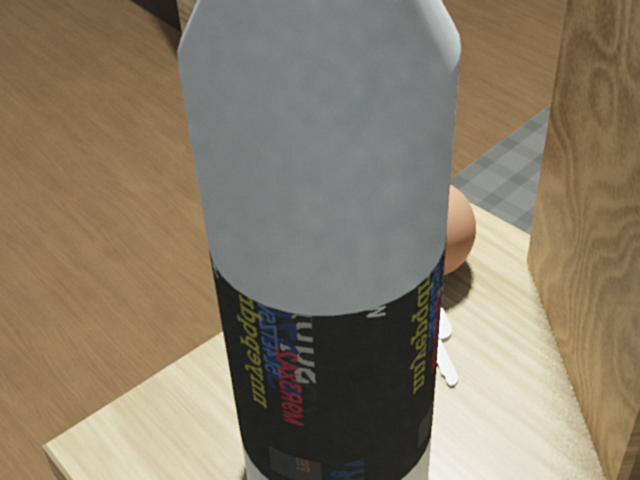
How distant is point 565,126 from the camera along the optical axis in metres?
0.445

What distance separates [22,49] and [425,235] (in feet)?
6.559

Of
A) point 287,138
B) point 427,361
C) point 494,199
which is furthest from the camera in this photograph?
point 494,199

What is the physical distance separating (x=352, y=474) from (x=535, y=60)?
175.3 centimetres

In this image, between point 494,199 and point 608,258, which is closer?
point 608,258

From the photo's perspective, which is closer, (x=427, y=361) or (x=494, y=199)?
(x=427, y=361)

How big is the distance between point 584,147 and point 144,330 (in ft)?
3.694

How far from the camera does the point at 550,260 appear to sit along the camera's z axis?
490 millimetres

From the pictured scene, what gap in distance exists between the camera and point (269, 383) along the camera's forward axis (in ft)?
1.117

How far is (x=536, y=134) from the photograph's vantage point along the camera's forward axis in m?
0.631

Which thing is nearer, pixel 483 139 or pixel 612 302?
pixel 612 302

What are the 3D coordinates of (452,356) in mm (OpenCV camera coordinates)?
(71, 62, 490)

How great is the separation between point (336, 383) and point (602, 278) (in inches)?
5.91

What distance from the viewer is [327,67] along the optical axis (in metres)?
0.249

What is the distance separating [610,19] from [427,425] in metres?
0.185

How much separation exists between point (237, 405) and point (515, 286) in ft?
0.690

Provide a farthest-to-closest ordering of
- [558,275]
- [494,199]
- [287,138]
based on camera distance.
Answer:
[494,199], [558,275], [287,138]

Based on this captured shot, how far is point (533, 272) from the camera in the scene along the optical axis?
52.7cm

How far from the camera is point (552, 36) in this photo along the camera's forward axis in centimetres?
206.2

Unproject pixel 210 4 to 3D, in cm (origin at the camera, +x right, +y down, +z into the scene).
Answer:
(-3.1, -6.8, 26.2)

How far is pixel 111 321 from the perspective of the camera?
4.831ft

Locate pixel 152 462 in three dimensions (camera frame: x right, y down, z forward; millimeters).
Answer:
(-82, 109, 448)

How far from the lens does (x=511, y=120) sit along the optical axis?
183.3 centimetres
